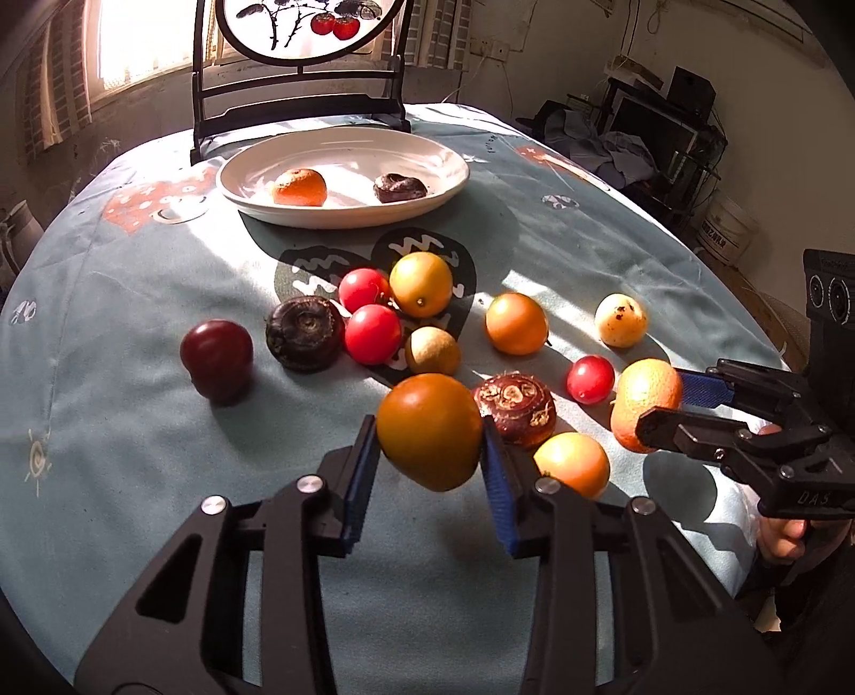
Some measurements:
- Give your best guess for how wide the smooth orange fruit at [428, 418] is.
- 1.4 inches
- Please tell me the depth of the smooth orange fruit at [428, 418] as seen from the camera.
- 3.9 inches
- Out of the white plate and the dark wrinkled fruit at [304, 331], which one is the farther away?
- The white plate
